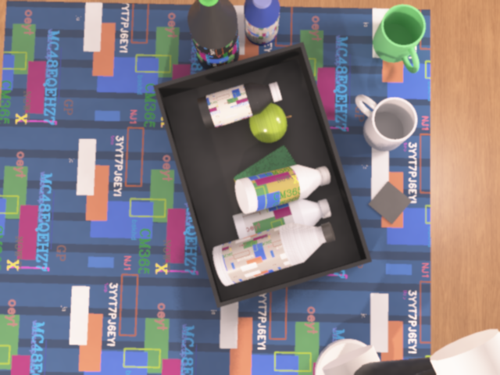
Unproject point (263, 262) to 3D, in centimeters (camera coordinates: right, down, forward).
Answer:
(2.1, 11.7, 120.5)

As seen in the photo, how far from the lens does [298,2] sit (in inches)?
86.20

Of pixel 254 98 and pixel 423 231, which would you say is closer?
pixel 254 98

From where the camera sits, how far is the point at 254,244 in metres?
1.209

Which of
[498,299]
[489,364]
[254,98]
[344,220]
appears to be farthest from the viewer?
[498,299]

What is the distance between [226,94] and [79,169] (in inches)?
11.72

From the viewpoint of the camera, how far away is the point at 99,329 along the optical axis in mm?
1317

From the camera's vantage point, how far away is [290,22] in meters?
1.374

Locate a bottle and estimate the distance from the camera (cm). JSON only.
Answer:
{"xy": [237, 103], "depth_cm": 125.1}

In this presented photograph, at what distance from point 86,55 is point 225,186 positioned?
33.9 centimetres

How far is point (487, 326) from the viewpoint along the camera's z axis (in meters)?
2.089

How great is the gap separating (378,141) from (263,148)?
0.651 ft

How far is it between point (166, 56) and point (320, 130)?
30.0 centimetres

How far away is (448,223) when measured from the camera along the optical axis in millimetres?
2120

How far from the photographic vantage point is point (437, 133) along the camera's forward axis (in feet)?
7.043

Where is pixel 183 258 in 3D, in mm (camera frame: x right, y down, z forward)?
(-114, 122, 1330)

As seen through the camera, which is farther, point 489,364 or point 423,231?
point 423,231

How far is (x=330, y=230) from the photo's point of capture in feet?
3.931
